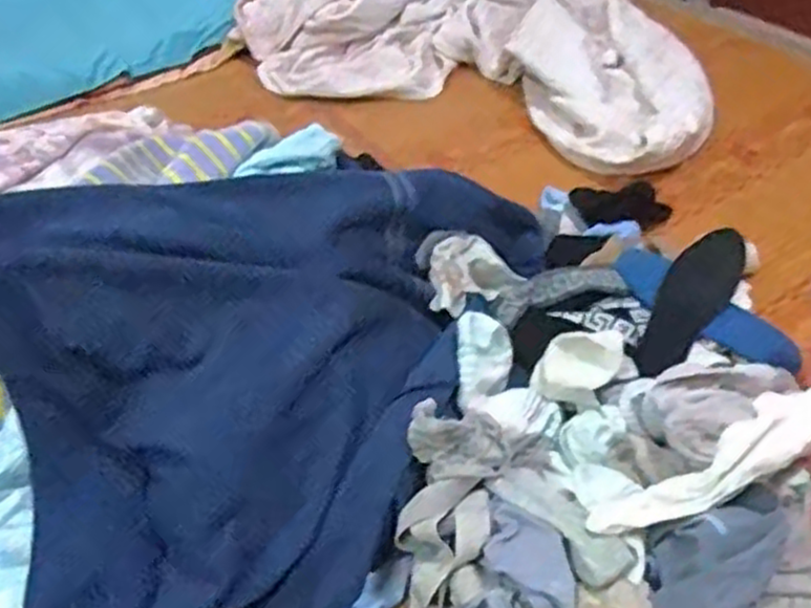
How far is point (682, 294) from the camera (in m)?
0.880
